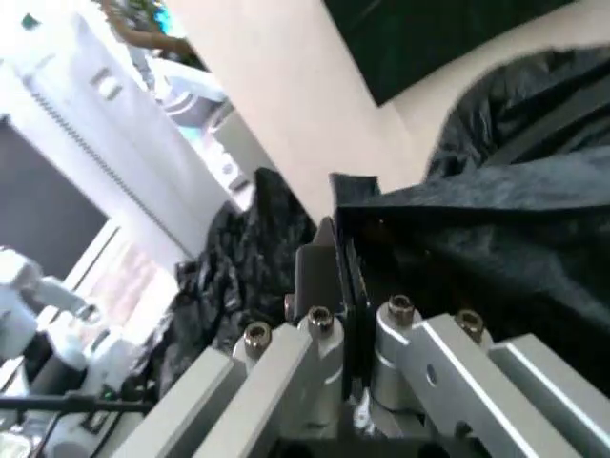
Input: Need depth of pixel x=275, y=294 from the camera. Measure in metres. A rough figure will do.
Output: 0.96 m.
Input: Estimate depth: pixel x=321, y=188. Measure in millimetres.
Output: 842 mm.
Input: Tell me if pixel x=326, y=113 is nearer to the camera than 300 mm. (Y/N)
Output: N.
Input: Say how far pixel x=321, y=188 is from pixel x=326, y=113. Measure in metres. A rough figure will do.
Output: 0.20 m.
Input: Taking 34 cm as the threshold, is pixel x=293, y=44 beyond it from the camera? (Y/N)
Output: Y.
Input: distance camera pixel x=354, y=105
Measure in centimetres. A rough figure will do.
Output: 62 cm.
